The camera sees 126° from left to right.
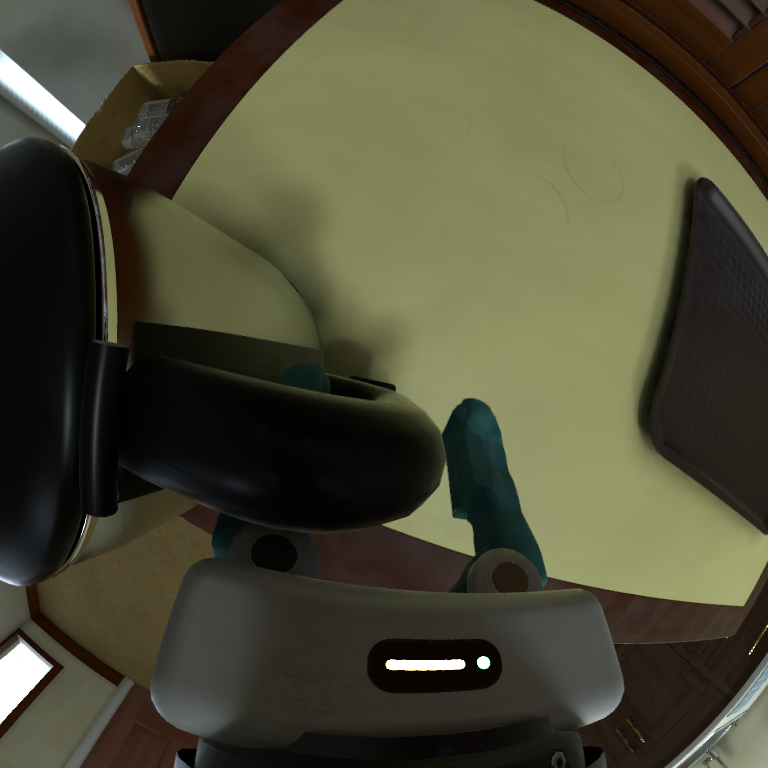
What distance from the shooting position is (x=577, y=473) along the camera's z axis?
24.8 centimetres

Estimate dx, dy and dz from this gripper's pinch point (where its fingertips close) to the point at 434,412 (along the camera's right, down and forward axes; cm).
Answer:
(3.3, 1.1, 11.5)

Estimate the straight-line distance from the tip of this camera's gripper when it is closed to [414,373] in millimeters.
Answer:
115

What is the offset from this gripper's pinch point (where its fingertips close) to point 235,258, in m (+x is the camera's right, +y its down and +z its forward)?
(-0.054, -0.053, -0.013)

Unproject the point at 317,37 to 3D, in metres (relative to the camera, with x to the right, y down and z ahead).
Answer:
(-0.064, -0.336, 0.215)

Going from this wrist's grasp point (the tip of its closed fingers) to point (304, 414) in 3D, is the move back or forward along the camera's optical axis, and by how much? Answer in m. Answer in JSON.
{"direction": "back", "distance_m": 0.070}

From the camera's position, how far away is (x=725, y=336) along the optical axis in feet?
0.83

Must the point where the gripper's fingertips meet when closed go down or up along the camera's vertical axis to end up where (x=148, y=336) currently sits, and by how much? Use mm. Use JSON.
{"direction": "up", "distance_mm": 18}

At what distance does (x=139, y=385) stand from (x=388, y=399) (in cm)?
6.2

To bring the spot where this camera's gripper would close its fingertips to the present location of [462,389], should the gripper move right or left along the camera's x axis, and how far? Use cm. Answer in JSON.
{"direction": "right", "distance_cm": 5.3}

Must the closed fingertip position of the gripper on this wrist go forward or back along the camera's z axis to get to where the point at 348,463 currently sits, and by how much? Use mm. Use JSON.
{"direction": "back", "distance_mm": 72}

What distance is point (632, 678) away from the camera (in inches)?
36.24

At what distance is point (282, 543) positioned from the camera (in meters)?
0.06

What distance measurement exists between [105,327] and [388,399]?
7.0 centimetres

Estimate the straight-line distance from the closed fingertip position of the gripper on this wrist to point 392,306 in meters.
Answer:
0.13

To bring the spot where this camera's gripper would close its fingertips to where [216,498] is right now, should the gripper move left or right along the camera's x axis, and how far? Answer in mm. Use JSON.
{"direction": "left", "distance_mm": 28}

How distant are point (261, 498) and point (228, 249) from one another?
9.5 centimetres

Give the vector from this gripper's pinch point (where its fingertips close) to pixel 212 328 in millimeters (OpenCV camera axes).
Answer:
(-45, -23, -42)

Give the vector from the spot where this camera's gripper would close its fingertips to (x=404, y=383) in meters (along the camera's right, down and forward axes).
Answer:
(0.012, -0.009, 0.113)

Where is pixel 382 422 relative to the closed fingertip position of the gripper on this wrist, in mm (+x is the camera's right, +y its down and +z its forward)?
(-2, -2, -63)
